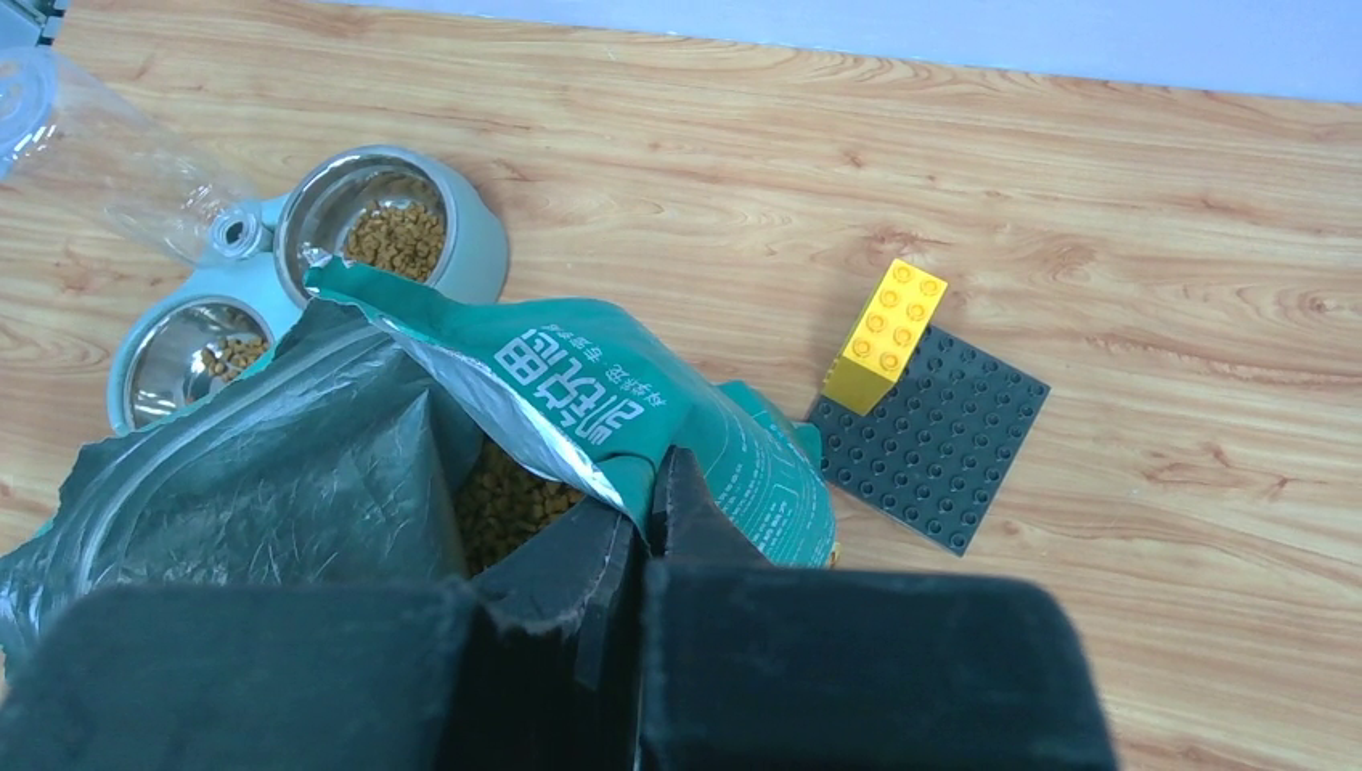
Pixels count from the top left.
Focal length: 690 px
Question: How much is the width of the yellow brick?
Answer: 32mm

Question: I want to know how far the dark studded baseplate is from the camera.
Answer: 448mm

